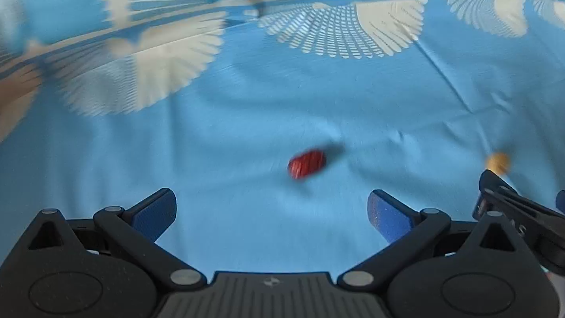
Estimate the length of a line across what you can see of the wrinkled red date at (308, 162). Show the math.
True size ≈ 3.4 cm
Opposite edges: (288, 171), (325, 155)
Size in the image = √((325 - 288)² + (171 - 155)²) = 40 px
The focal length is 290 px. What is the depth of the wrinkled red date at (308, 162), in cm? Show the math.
Depth = focal length × true size / size in the image = 290 × 3.4 / 40 = 24.6 cm
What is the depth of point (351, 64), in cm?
32.0
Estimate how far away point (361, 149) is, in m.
0.26
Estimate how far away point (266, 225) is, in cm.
22.0
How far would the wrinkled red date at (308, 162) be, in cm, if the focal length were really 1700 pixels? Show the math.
Depth = focal length × true size / size in the image = 1700 × 3.4 / 40 = 144.5 cm
